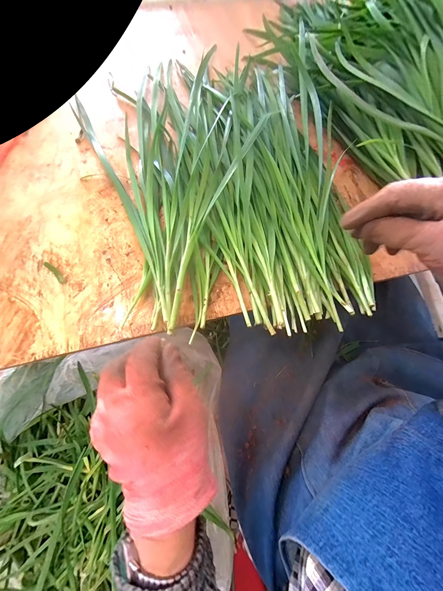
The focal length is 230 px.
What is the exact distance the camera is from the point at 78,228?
293 millimetres

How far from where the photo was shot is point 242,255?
0.271 metres

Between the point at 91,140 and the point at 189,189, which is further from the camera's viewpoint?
the point at 91,140

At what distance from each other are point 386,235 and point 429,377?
0.855ft

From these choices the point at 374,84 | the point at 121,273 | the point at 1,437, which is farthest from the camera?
the point at 1,437

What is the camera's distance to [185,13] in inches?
17.26

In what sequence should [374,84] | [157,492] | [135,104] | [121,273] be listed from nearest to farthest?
[157,492], [121,273], [374,84], [135,104]

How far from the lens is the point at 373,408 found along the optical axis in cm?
26.9

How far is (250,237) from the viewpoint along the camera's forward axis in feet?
0.910

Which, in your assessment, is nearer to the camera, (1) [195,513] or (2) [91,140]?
(1) [195,513]

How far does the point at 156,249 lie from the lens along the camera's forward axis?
268mm

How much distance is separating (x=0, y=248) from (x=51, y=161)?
0.141 meters

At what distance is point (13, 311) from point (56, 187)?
0.169 metres

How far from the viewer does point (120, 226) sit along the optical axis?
299 mm

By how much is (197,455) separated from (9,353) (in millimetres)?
229

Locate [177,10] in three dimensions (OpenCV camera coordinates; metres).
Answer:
(-0.083, -0.537, 0.436)

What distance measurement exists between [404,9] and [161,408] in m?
0.560

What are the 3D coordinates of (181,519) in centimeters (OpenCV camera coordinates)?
(-2.6, 14.4, 14.9)

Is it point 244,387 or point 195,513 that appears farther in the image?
point 244,387

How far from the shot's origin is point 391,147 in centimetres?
30.4

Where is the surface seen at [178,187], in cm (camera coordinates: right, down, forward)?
(-5.6, -14.0, 30.0)

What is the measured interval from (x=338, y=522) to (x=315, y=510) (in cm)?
2.7

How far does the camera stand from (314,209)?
11.53 inches
